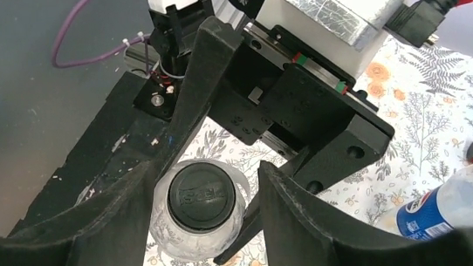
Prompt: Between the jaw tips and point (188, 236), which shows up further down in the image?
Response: Point (188, 236) is further down in the image.

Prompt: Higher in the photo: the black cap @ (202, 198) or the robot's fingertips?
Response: In the photo, the robot's fingertips appear higher than the black cap @ (202, 198).

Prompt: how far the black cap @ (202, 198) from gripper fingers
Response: The separation between the fingertips and the black cap @ (202, 198) measures 0.5 inches.

